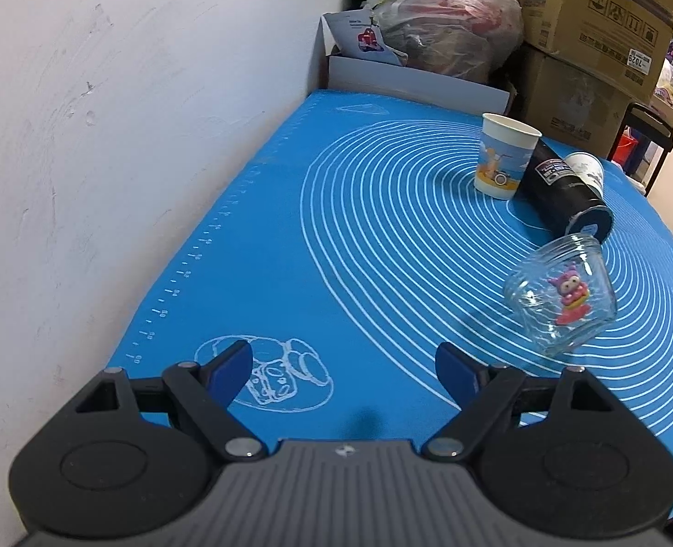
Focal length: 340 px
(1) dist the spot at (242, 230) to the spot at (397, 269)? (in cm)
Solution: 13.2 cm.
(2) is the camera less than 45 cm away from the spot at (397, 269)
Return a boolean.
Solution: True
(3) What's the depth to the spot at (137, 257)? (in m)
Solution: 0.233 m.
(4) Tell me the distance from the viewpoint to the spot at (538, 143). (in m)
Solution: 0.345 m.
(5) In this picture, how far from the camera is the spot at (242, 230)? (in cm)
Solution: 28.1 cm.
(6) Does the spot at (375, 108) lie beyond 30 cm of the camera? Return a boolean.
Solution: True
